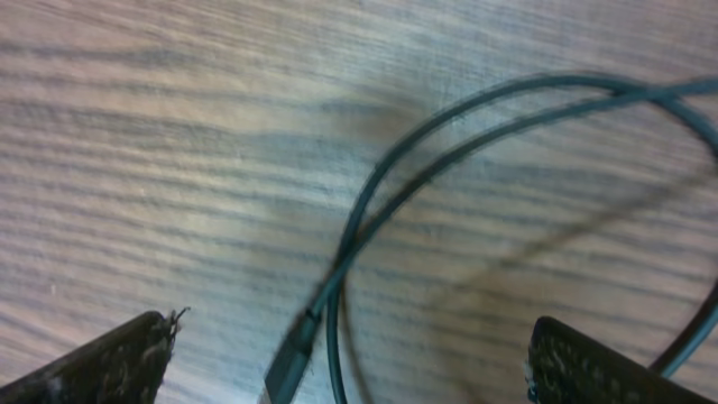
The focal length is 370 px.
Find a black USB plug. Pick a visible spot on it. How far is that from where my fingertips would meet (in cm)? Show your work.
Where the fingertips would meet: pixel (355, 334), depth ≈ 9.5 cm
Black USB plug: pixel (287, 368), depth ≈ 14.3 cm
Forward = object depth - fingertip depth = 14.3 - 9.5 = 4.8 cm
Right of the fingertips ≈ -2.7 cm
Down from the fingertips ≈ 3.1 cm
Total distance = √(forward² + right² + down²) = √(4.8² + (-2.7)² + 3.1²) = 6.3 cm
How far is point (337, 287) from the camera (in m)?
0.14
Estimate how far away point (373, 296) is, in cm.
13.5
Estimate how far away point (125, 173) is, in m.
0.14
